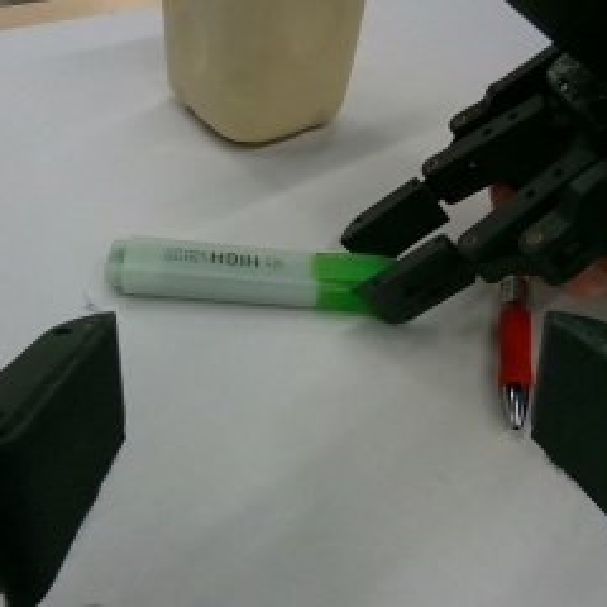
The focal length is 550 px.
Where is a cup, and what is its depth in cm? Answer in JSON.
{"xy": [264, 61], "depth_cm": 25.6}
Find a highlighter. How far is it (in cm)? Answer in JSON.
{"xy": [233, 269], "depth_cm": 21.4}
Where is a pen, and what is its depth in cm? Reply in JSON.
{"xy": [512, 342], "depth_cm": 20.9}
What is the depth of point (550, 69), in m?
0.196
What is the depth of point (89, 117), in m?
0.303
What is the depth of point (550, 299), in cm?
24.3
